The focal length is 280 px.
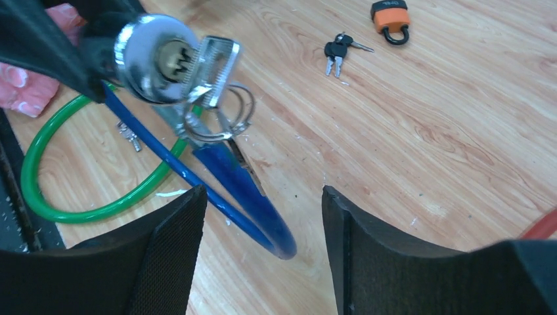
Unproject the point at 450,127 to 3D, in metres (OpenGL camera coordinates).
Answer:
(0.194, 0.031, -0.311)

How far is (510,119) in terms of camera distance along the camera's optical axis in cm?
30.9

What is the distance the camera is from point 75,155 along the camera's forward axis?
0.33 meters

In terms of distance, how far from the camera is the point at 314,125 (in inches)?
12.81

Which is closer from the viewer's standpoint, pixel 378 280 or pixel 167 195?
pixel 378 280

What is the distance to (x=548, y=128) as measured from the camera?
301 millimetres

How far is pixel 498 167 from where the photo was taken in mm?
284

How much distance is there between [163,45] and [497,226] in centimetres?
30.8

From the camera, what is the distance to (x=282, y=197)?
0.939 feet

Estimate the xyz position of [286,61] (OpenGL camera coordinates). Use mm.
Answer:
(15, 127, -379)

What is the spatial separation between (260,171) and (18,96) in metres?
0.32

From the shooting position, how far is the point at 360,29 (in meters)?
0.40

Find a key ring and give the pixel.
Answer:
(230,118)

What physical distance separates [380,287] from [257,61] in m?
0.36

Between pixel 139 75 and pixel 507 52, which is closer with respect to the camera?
pixel 139 75

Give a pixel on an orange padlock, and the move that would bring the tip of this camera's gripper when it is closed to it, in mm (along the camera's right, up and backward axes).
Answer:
[390,16], offset (160, 208, -229)

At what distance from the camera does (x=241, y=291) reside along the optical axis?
0.25 m

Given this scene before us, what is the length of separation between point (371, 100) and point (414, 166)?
9.4 cm

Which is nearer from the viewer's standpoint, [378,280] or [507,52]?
[378,280]
